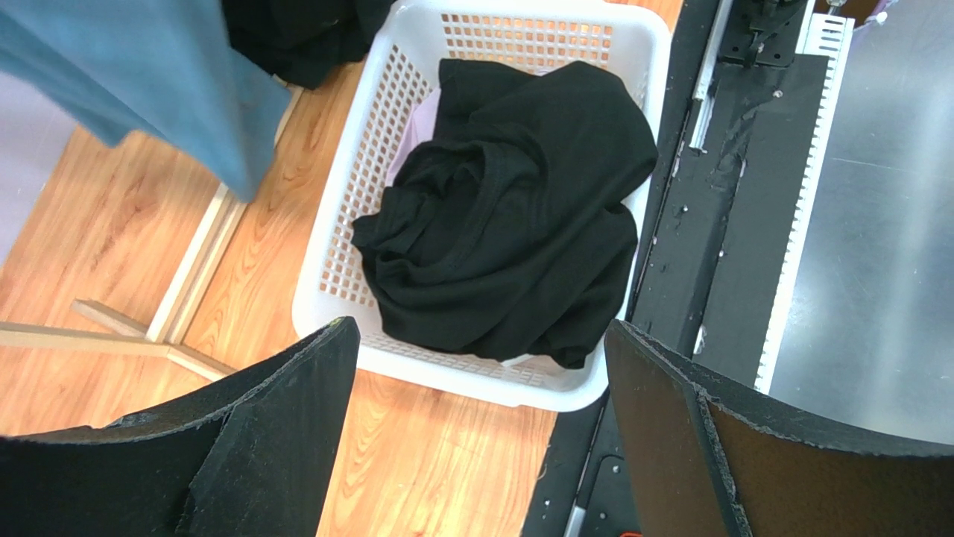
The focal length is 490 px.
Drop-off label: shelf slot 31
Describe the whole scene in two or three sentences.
A white plastic basket with perforated sides sits on a wood-grain surface with black fabric inside it, along with a bit of pale purple material. Blue and black cloth hangs at the upper left near a light wooden frame, and black equipment with a metallic surface is on the right. Two dark gripper fingers reach in from the bottom corners.
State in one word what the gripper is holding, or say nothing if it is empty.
Nothing
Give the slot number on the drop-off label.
The drop-off label gives slot 31.
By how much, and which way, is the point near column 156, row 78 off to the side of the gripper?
I'd say 26.7 cm to the left.
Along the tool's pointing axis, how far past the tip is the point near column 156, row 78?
28.6 cm ahead.
